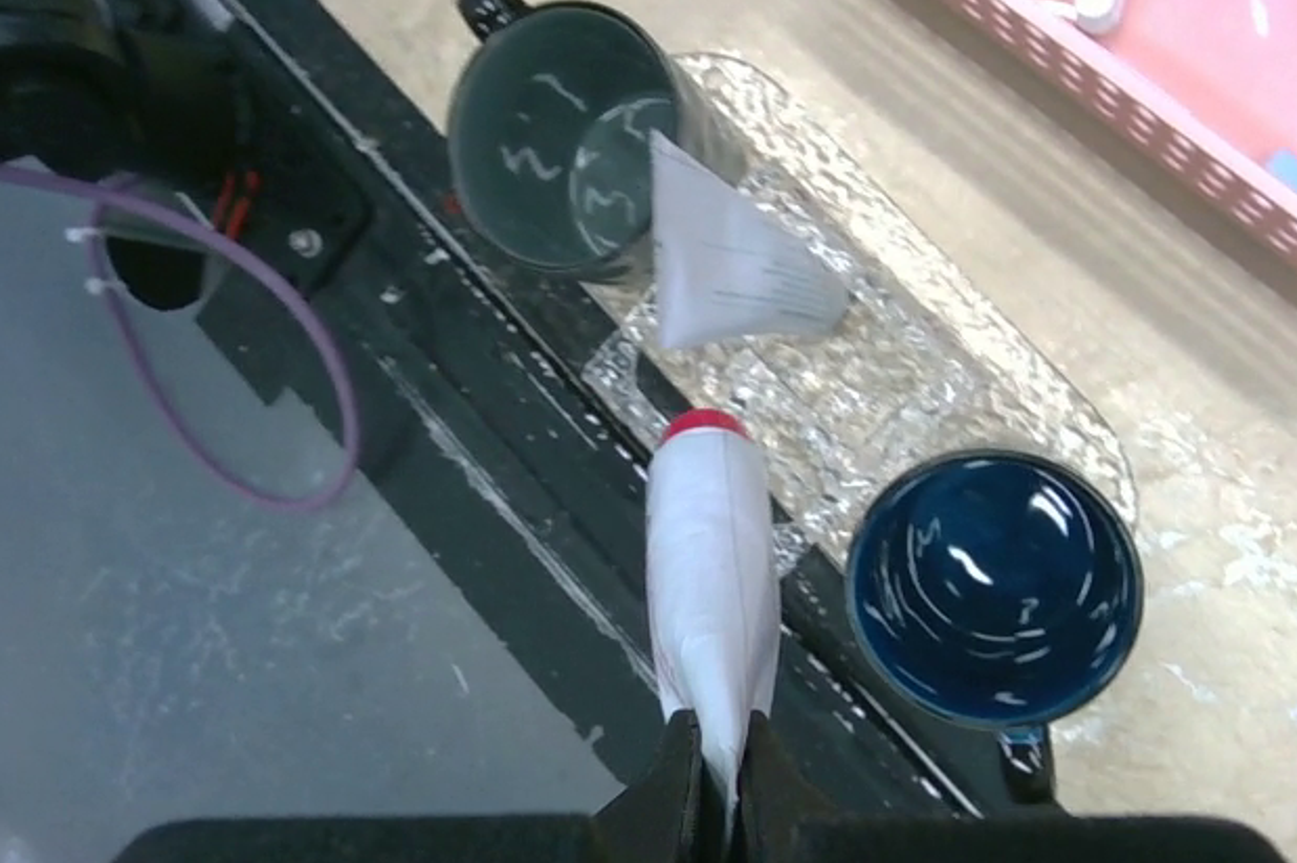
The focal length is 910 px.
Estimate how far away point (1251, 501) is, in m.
0.333
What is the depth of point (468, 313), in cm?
42.7
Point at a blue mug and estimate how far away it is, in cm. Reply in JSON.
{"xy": [996, 587], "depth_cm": 33.8}
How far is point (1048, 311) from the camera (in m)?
0.348
